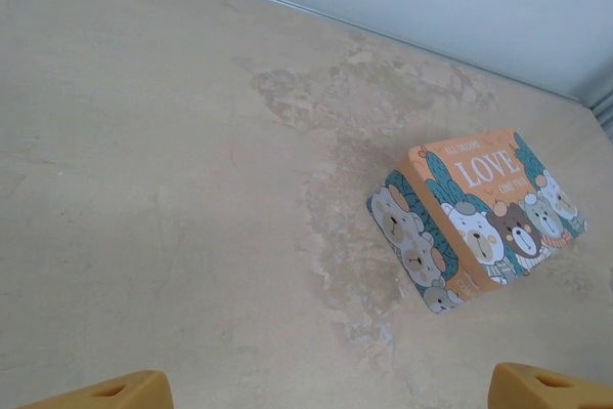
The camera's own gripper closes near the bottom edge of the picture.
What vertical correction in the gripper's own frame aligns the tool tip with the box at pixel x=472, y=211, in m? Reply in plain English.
It's 0.047 meters down in the gripper's frame.
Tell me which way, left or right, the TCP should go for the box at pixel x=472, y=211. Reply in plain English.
Right, as far as I can tell.
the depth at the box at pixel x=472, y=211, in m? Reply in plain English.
About 0.318 meters.
